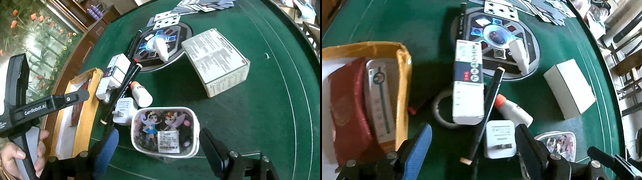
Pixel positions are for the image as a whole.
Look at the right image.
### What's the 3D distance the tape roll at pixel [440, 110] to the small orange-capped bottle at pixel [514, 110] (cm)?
The small orange-capped bottle at pixel [514, 110] lies at a distance from the tape roll at pixel [440, 110] of about 10.4cm.

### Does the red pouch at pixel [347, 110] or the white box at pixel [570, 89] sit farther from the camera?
Of the red pouch at pixel [347, 110] and the white box at pixel [570, 89], the camera is farther from the white box.

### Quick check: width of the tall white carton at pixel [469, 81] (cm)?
The breadth of the tall white carton at pixel [469, 81] is about 3.6cm.

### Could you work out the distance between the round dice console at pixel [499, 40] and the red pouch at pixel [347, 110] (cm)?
Measured in 3D, the distance from the round dice console at pixel [499, 40] to the red pouch at pixel [347, 110] is 29.2cm.

